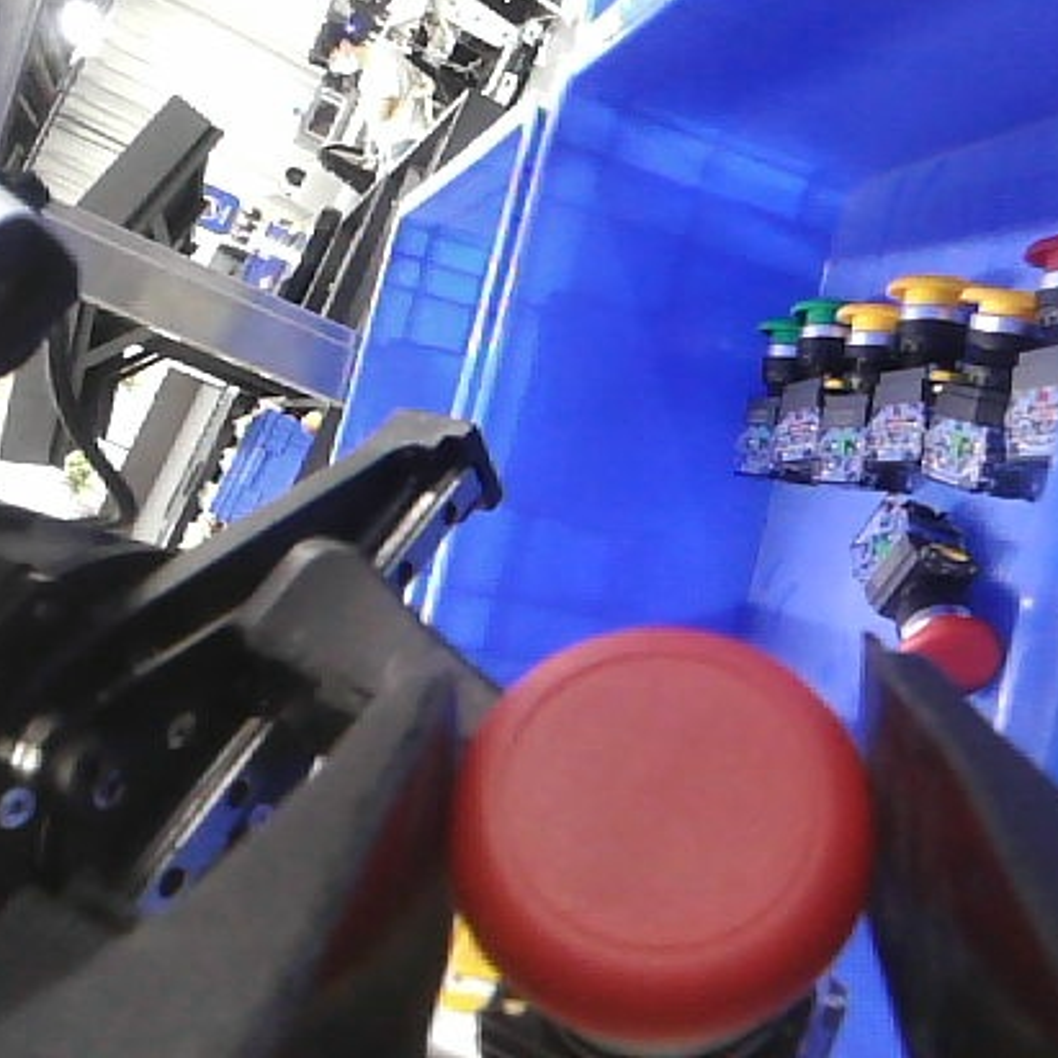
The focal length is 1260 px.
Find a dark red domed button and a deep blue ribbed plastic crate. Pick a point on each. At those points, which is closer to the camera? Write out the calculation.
Dark red domed button: pixel (662, 812), depth ≈ 11.0 cm
Deep blue ribbed plastic crate: pixel (938, 47), depth ≈ 44.2 cm
Compare the depths: 11.0 < 44.2
Closer to the camera: dark red domed button
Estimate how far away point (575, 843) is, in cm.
10.9
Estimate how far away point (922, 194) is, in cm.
55.5
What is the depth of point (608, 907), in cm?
10.6
